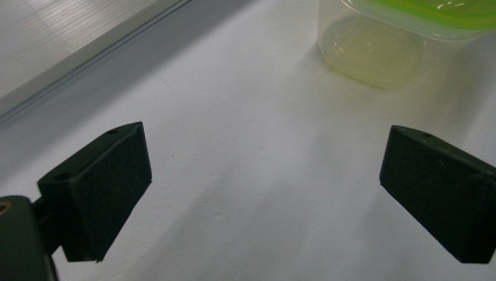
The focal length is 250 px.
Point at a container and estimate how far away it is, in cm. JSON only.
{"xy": [386, 38], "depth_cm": 18.5}
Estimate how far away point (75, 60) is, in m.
0.171
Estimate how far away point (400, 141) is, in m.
0.083
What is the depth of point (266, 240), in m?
0.121
